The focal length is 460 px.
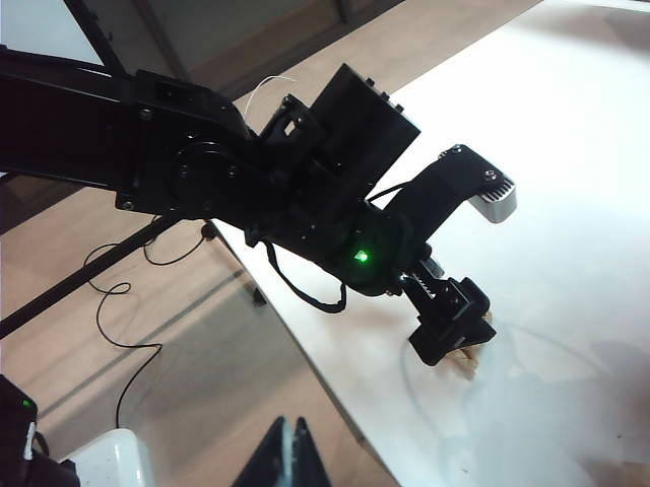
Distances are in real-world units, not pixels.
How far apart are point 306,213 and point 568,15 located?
704 mm

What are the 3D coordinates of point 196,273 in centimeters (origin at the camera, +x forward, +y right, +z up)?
(176.3, -51.2, -12.0)

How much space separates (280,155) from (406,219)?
0.101m

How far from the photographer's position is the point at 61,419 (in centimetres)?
147.0

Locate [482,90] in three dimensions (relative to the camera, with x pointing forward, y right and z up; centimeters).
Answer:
(67.3, 22.1, 22.0)

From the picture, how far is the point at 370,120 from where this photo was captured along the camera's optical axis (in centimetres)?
25.0

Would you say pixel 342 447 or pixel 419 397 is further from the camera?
pixel 342 447

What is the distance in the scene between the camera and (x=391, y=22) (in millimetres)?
2794

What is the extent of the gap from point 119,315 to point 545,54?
161.6 cm

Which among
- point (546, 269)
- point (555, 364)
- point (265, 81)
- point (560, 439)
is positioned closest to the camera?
point (560, 439)

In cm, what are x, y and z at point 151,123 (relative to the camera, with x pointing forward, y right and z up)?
(22.6, -8.7, 5.8)

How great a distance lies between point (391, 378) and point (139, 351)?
54.24 inches

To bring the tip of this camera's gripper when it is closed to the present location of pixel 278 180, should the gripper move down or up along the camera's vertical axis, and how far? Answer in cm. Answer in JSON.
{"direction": "up", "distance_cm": 7.2}

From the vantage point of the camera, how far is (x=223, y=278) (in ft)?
5.556

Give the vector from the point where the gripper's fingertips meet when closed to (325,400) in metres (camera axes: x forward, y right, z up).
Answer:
(1.160, -0.005, -0.393)

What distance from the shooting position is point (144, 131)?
0.228 metres

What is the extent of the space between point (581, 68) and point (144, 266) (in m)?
1.703

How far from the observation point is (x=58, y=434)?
1433 mm

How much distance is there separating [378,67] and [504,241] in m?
2.195

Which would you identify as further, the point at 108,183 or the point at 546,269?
the point at 546,269

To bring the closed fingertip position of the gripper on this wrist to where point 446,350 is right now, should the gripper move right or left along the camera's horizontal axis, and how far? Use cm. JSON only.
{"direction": "right", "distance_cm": 8.5}

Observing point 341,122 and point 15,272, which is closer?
point 341,122

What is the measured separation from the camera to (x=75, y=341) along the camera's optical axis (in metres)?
1.698

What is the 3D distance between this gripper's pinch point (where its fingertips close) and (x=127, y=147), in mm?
184

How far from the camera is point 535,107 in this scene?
609 mm

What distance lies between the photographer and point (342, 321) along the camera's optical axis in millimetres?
467

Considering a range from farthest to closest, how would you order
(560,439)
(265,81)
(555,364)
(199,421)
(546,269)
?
(265,81)
(199,421)
(546,269)
(555,364)
(560,439)
